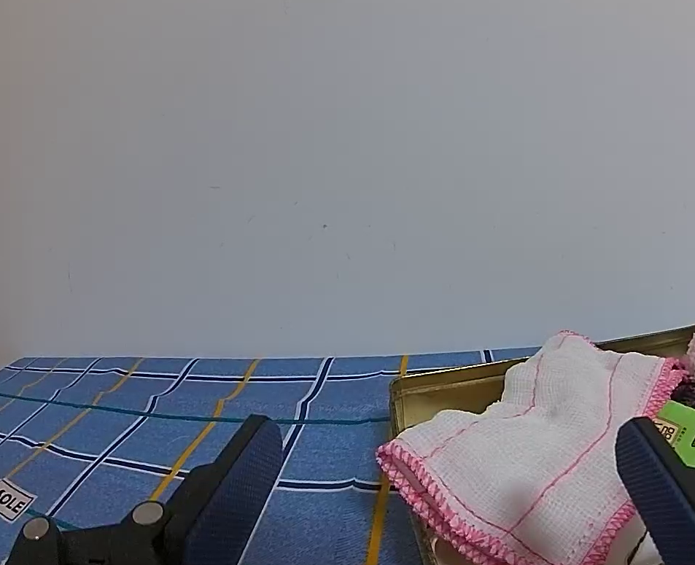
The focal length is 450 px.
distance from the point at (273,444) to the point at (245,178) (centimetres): 31
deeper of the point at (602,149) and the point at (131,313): point at (131,313)
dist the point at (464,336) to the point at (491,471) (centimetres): 25
